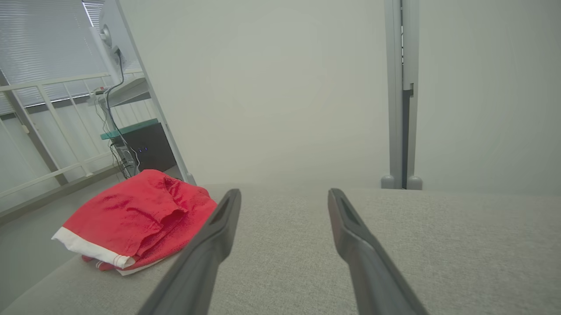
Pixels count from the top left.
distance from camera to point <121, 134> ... 159.1 centimetres
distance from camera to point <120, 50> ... 125.1 centimetres
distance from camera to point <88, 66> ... 211.7 centimetres
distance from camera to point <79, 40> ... 204.3 centimetres
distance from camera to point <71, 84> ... 202.4 centimetres
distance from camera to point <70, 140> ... 206.1 centimetres
